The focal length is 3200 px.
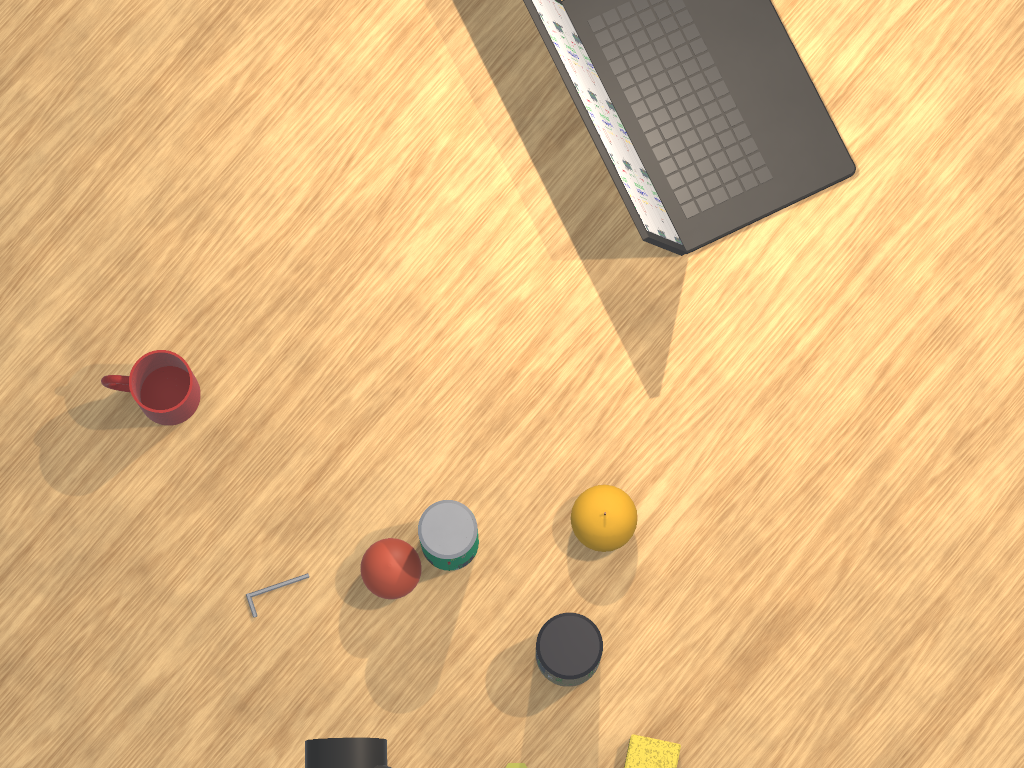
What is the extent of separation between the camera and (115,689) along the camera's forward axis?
362.3 centimetres

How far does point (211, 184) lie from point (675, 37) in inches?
22.34

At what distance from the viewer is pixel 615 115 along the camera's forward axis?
369.8 centimetres

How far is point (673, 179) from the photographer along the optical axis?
3710 mm

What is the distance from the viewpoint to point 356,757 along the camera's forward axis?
3.19 m

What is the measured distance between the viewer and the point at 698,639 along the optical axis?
363.1 centimetres

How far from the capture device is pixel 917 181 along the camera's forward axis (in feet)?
12.21

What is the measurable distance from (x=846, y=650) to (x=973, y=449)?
27.5 cm

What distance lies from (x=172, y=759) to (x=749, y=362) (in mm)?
798

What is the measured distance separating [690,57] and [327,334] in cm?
53.3

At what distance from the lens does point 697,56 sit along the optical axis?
373.6 cm

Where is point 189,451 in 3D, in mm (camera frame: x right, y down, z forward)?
(-370, 77, 3669)

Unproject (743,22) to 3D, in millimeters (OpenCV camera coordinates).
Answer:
(271, -423, 3743)

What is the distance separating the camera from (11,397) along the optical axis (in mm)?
3680

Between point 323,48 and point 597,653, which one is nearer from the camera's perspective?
point 597,653

